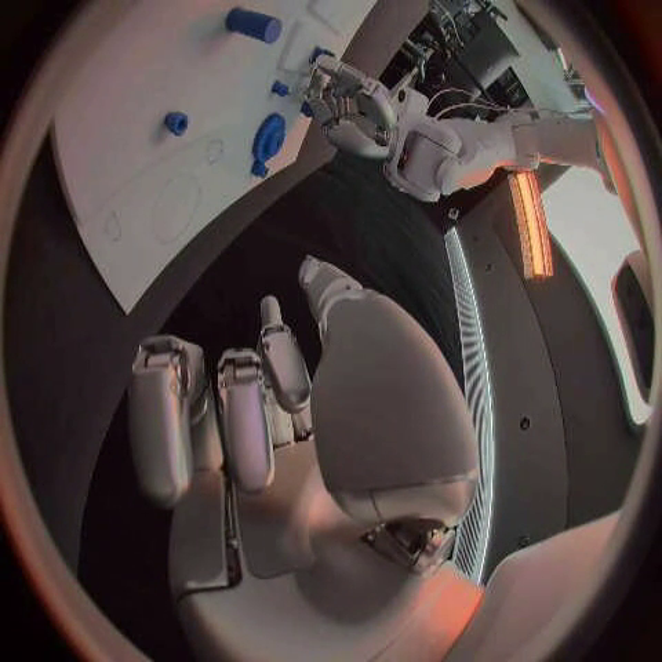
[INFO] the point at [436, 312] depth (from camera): 147.8 cm
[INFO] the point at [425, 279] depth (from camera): 154.9 cm
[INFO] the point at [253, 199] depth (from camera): 31.7 cm
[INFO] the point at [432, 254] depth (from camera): 187.7 cm
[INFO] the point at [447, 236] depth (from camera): 249.9 cm
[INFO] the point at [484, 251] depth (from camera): 171.8 cm
